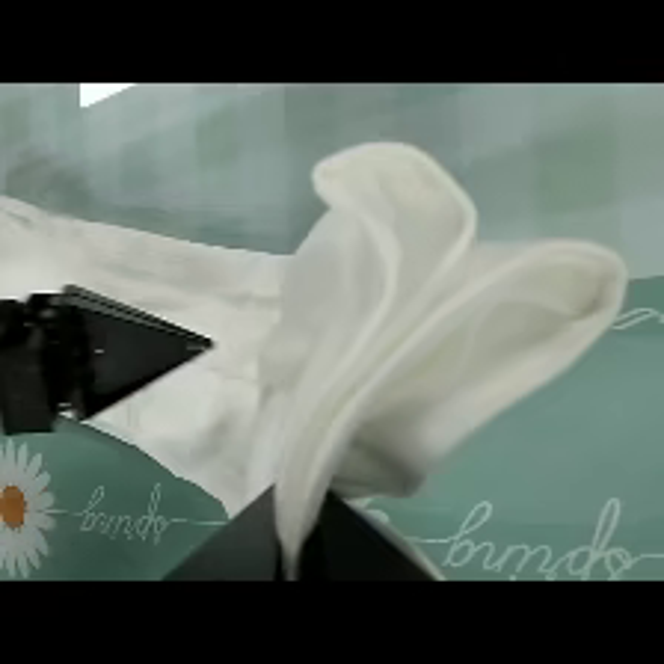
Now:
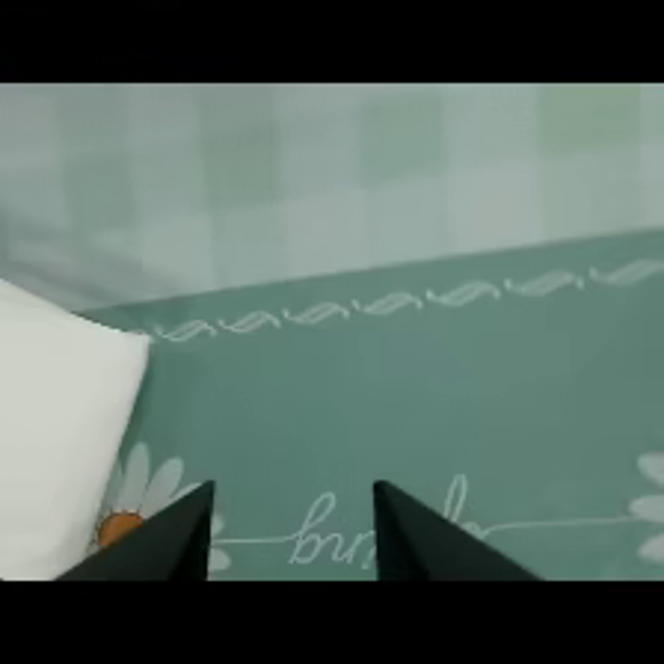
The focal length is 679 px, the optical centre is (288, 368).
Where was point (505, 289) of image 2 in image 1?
out of view
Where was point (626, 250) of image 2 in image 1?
out of view
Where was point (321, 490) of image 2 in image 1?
[478, 497]
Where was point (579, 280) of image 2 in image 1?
out of view
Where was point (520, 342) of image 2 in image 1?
out of view
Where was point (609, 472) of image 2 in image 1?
out of view
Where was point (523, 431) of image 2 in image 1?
out of view
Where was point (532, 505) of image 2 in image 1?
out of view
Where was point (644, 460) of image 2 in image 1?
out of view
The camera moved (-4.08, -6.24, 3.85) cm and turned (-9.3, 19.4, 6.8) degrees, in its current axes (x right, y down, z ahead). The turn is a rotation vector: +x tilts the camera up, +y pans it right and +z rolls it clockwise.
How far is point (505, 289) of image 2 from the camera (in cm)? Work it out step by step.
In image 1: out of view, so can't triangulate
Depth by eye ≈ 32.8 cm
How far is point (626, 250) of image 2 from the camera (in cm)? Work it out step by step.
In image 1: out of view, so can't triangulate
Depth by eye ≈ 31.3 cm
